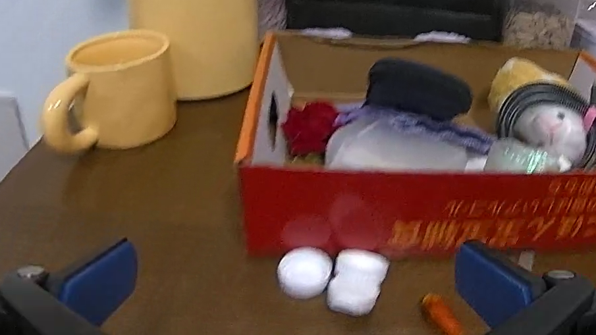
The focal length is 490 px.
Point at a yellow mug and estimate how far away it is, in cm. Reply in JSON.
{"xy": [112, 101], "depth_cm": 38.0}
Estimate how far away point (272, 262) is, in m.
0.291
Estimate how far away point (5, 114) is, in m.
0.857
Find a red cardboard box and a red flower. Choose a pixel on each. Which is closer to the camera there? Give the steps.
Red cardboard box: at (467, 212), depth ≈ 26.8 cm
Red flower: at (310, 124), depth ≈ 38.4 cm
Depths: 26.8 < 38.4
Answer: red cardboard box
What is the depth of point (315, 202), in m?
0.267
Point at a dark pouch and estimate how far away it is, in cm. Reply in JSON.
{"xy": [419, 84], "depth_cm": 30.8}
